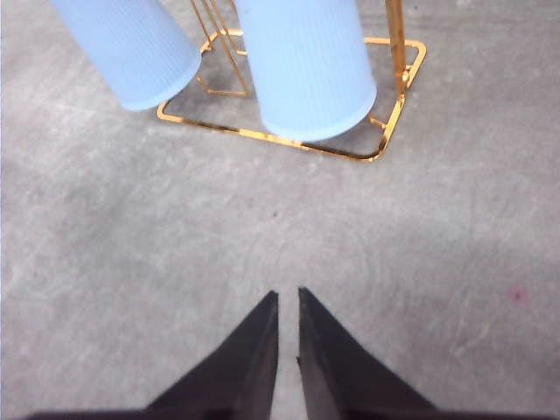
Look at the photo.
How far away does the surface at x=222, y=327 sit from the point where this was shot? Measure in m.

around 0.252 meters

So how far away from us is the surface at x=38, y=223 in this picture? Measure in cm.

around 35.2 centimeters

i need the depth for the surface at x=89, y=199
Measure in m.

around 0.350 meters

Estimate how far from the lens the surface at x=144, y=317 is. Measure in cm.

around 27.2 centimeters

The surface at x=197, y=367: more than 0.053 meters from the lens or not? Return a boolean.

true

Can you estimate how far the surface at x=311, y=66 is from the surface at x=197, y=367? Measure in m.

around 0.183 meters

